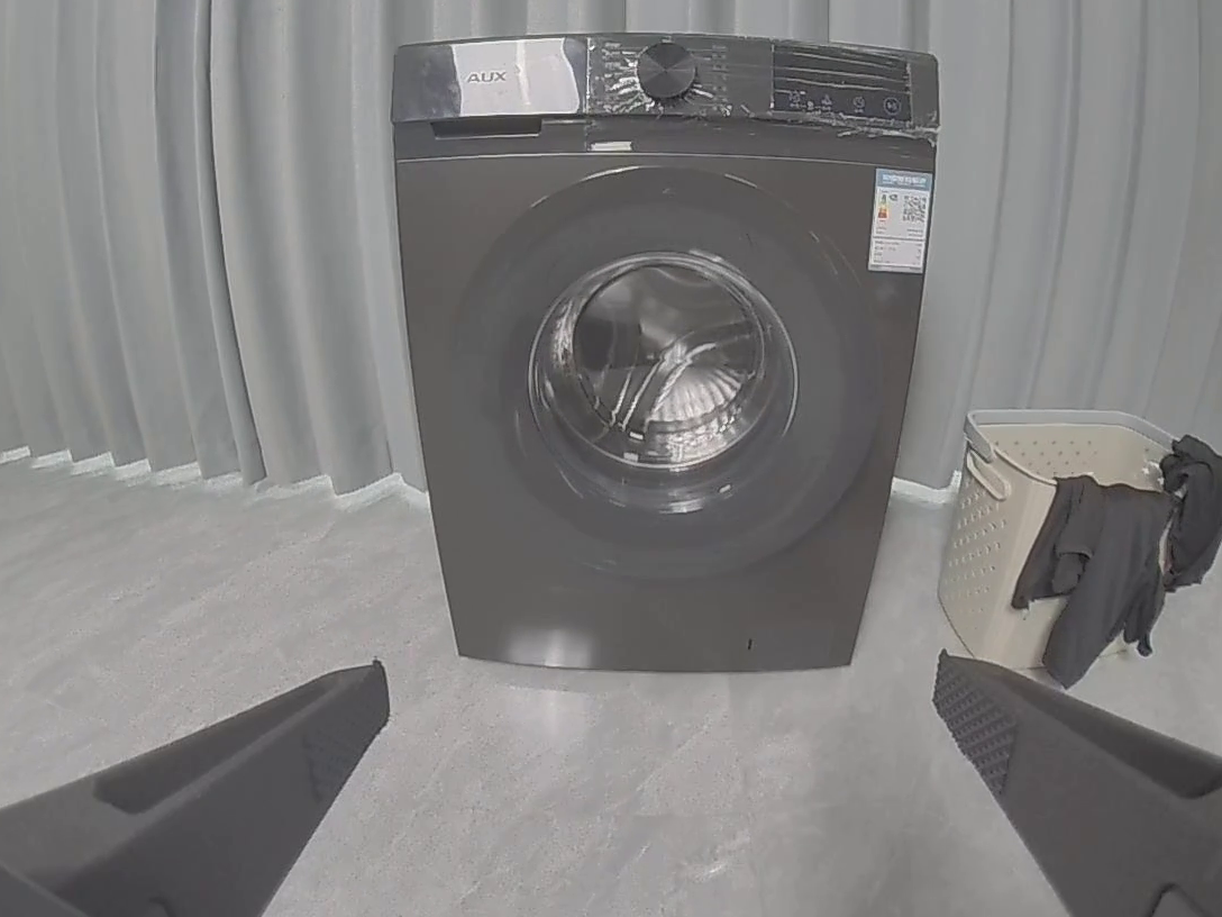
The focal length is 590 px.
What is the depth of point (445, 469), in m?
0.69
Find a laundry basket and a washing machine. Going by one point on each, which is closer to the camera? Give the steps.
Laundry basket: at (982, 536), depth ≈ 79.2 cm
Washing machine: at (667, 243), depth ≈ 59.0 cm
Comparison: 59.0 < 79.2
Answer: washing machine
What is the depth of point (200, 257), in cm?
110.0
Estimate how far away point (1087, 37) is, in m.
1.01
